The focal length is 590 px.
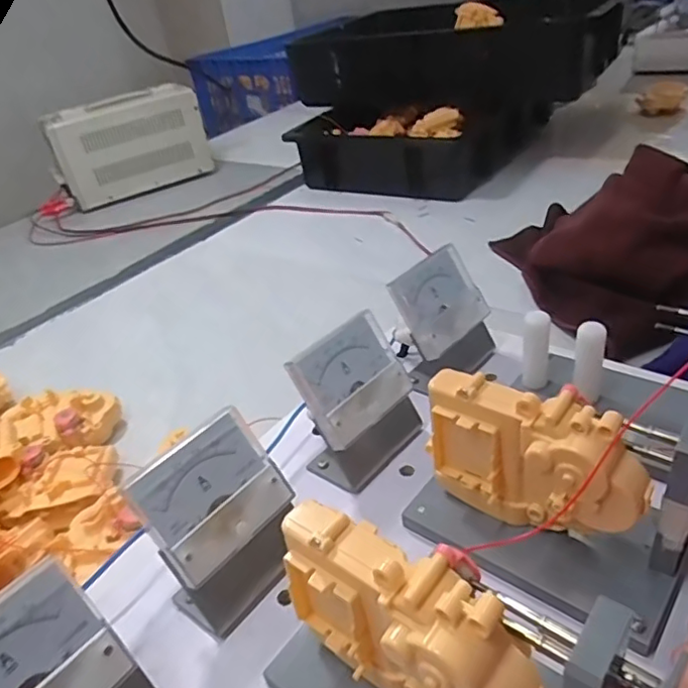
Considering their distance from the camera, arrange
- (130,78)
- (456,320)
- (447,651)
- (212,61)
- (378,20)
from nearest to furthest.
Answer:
(447,651), (456,320), (378,20), (212,61), (130,78)

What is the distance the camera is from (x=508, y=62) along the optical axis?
819 millimetres

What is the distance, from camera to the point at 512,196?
833 millimetres

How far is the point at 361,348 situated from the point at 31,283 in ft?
2.18

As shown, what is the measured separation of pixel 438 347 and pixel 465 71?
25.43 inches

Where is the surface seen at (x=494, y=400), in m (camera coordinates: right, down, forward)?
(0.067, 0.025, 0.262)

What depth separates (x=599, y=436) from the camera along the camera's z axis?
0.24m

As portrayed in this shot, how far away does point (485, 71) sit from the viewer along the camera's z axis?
0.85 m

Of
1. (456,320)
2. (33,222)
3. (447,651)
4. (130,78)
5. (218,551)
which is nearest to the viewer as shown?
(447,651)

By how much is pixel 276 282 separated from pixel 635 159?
41.0 centimetres

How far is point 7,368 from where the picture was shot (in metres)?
0.64

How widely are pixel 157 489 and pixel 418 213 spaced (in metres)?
0.65

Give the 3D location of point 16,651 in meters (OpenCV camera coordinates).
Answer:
(-0.120, 0.112, 0.216)

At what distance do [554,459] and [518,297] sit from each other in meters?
0.39

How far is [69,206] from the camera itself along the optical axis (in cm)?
103.7

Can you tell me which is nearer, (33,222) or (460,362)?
(460,362)

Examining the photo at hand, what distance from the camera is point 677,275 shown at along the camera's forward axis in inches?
21.26

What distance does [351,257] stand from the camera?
0.74m

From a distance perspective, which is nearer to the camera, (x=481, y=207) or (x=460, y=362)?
(x=460, y=362)

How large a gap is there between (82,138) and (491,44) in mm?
673

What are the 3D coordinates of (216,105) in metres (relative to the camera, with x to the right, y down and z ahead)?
(-0.420, -0.786, 1.951)

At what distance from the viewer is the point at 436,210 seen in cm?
83.1
